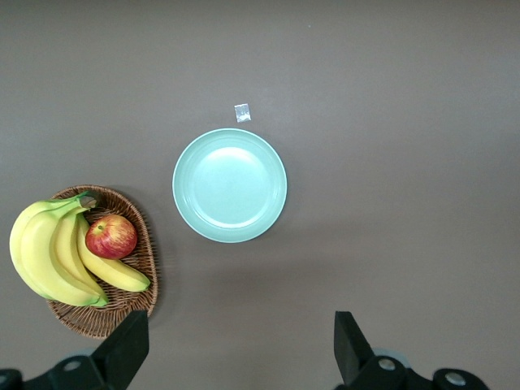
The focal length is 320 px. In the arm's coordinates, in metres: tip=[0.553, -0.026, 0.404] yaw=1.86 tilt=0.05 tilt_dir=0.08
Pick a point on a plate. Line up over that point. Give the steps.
Plate: at (230, 179)
Going straight down, the gripper lands at: (259, 203)
Gap right in the picture ~ -0.050 m
Gap up in the picture ~ 0.044 m
Picture right, in the arm's axes = (cos(yaw), sin(yaw)) = (cos(1.86), sin(1.86)) = (-0.285, 0.958)
Picture up, in the arm's axes = (-sin(yaw), cos(yaw)) = (-0.958, -0.285)
Move = gap right * picture right + gap up * picture up = -0.050 * (-0.285, 0.958) + 0.044 * (-0.958, -0.285) = (-0.028, -0.060) m
Goal = tip + move = (0.553, -0.026) + (-0.028, -0.060) = (0.525, -0.086) m
Distance to move = sqrt((-0.028)**2 + (-0.060)**2) = 0.066 m
Lined up before the move (within 0.02 m)? 0.066 >= 0.02, so no
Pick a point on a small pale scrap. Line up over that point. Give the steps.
Small pale scrap: at (242, 109)
Going straight down, the gripper lands at: (259, 203)
Gap right in the picture ~ -0.026 m
Gap up in the picture ~ 0.166 m
Picture right, in the arm's axes = (cos(yaw), sin(yaw)) = (cos(1.86), sin(1.86)) = (-0.285, 0.958)
Picture up, in the arm's axes = (-sin(yaw), cos(yaw)) = (-0.958, -0.285)
Move = gap right * picture right + gap up * picture up = -0.026 * (-0.285, 0.958) + 0.166 * (-0.958, -0.285) = (-0.152, -0.072) m
Goal = tip + move = (0.553, -0.026) + (-0.152, -0.072) = (0.401, -0.098) m
Distance to move = sqrt((-0.152)**2 + (-0.072)**2) = 0.168 m
Lined up before the move (within 0.02 m)? 0.168 >= 0.02, so no
